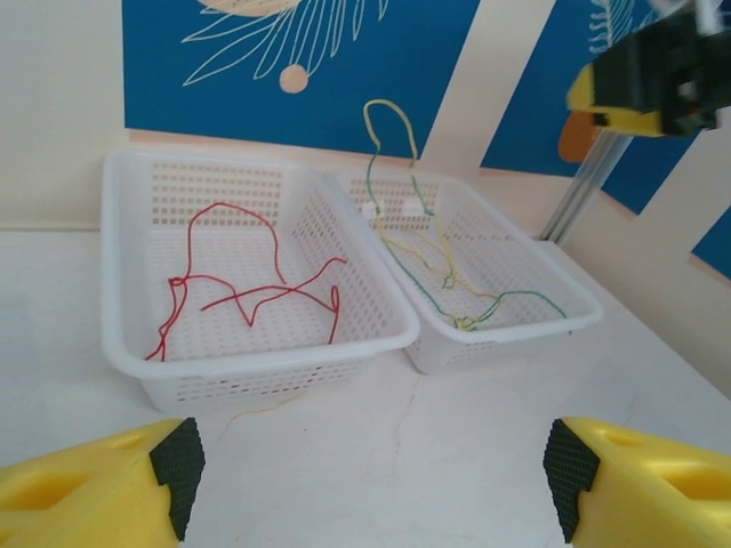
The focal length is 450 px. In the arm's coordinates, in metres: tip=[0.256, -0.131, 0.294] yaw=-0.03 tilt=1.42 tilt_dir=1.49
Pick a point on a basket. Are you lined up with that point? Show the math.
Basket: pixel (222, 360)
Where the gripper would land if it went straight down: below the picture
Gap right in the picture ≈ -0.059 m
Gap up in the picture ≈ 0.174 m
Picture right, in the arm's axes = (cos(yaw), sin(yaw)) = (cos(-0.03), sin(-0.03)) = (1.000, -0.030)
Picture up, in the arm's axes = (-sin(yaw), cos(yaw)) = (0.030, 1.000)
Move = gap right × picture right + gap up × picture up = -0.059 × (1.000, -0.030) + 0.174 × (0.030, 1.000) = (-0.054, 0.176) m
New position = tip + move = (0.256, -0.131) + (-0.054, 0.176) = (0.202, 0.045) m
Distance to move = √((-0.054)² + 0.176²) = 0.184 m
Lined up (within 0.02 m)? 0.184 ≥ 0.02, so no
